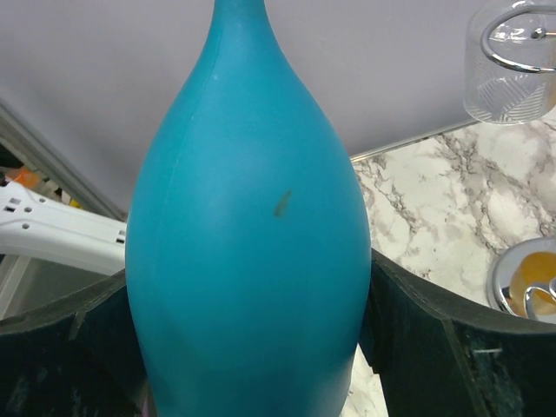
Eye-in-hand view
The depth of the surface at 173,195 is 73 mm.
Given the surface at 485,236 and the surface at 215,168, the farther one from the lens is the surface at 485,236.
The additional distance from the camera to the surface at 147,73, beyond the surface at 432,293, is 428 mm.
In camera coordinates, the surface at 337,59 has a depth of 538 mm.
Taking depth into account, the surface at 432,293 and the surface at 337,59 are 521 mm apart.
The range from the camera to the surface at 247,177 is 73 mm.
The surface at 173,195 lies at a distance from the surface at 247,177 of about 16 mm.
